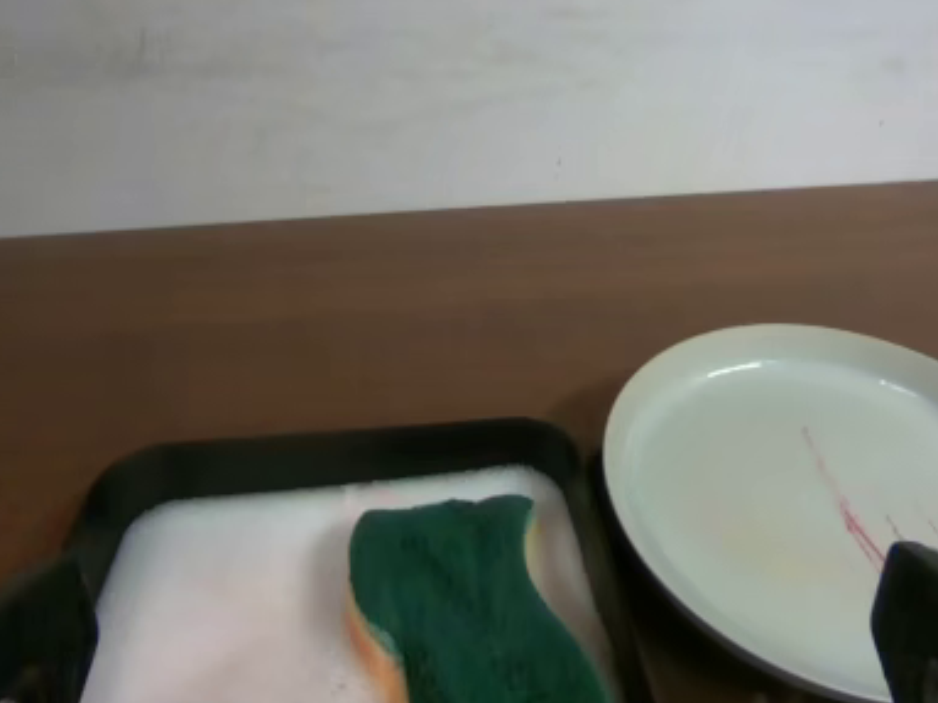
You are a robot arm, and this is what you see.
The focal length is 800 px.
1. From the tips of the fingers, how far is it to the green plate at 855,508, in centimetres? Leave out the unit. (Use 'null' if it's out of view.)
27.8
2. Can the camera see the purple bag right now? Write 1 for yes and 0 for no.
0
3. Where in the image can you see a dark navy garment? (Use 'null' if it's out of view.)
null
